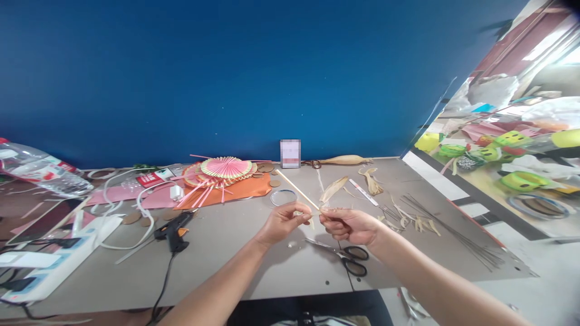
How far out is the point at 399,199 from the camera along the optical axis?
1.546ft

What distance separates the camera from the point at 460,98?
204.6cm

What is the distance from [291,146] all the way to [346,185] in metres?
0.275

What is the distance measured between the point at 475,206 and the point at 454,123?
18.14 inches

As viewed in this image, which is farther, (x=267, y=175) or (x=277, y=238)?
(x=267, y=175)

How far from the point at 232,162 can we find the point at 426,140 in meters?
0.737

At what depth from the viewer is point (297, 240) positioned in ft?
1.203

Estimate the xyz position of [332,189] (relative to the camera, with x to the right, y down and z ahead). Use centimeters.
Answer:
(12.2, 13.0, 50.1)

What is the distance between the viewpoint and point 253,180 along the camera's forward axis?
0.537 metres

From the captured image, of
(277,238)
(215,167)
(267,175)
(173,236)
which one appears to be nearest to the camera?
(277,238)

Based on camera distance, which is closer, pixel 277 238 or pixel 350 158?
pixel 277 238

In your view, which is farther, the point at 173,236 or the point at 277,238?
the point at 173,236

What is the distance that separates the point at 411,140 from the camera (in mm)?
587

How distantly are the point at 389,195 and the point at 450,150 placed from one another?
32.4 centimetres

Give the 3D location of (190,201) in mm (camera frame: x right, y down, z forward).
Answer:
(-337, 170, 464)

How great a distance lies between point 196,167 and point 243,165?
170 millimetres

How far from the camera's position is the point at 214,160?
1.748 feet

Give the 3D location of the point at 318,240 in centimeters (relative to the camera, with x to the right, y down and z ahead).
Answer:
(5.3, 26.3, 36.5)

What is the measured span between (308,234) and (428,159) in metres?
0.571

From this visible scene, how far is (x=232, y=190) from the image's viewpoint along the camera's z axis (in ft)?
1.629

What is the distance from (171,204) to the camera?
45.3 centimetres

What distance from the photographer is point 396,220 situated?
407 mm

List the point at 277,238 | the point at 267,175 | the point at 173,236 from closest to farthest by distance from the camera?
1. the point at 277,238
2. the point at 173,236
3. the point at 267,175
